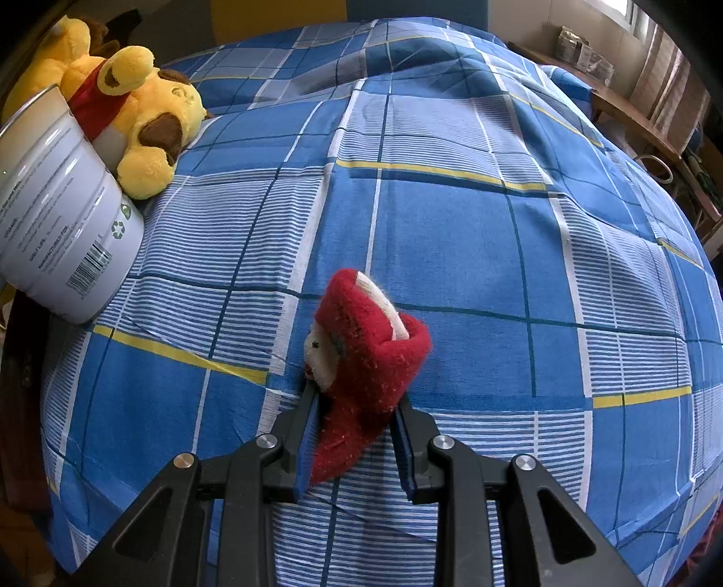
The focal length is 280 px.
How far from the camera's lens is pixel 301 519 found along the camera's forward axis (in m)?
0.10

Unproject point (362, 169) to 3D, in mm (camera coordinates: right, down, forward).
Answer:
(5, -106, 182)

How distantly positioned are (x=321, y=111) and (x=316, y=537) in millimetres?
333

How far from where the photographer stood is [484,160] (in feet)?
0.59

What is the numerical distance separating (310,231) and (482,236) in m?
0.11

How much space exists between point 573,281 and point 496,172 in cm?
10.1

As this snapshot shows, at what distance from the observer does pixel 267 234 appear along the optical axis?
16.3 centimetres

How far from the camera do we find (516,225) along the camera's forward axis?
0.15 metres

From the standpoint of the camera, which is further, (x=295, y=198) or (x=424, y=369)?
(x=295, y=198)

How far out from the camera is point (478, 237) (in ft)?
0.50

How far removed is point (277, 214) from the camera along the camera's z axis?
16.9cm

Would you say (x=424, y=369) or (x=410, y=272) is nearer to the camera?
(x=424, y=369)

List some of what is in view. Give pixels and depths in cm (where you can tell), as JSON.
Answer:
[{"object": "red plush toy", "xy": [364, 357], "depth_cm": 9.3}, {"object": "tin", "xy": [59, 226]}, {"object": "bed", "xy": [497, 235], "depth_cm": 15.3}]

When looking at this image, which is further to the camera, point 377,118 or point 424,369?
point 377,118

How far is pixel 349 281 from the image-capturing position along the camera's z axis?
0.349ft

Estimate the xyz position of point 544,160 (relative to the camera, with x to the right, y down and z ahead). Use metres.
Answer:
(0.175, -0.144, 0.182)

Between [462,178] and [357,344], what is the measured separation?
0.15m

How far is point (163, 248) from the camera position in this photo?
0.16 metres
